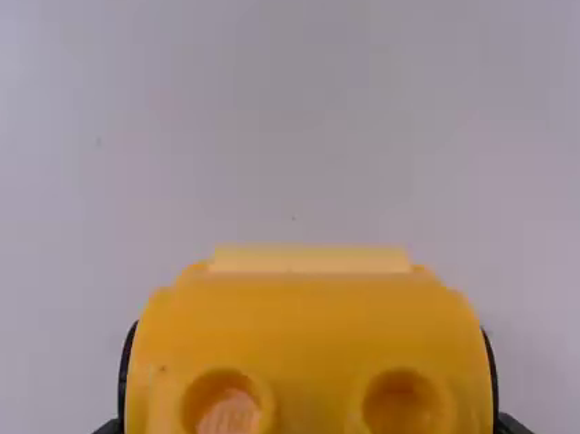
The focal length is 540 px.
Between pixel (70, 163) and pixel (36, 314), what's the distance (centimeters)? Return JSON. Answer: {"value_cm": 4.4}
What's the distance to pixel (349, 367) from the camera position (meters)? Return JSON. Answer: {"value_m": 0.067}
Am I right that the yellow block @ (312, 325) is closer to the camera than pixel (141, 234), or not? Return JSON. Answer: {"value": true}
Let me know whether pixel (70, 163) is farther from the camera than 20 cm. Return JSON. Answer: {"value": false}
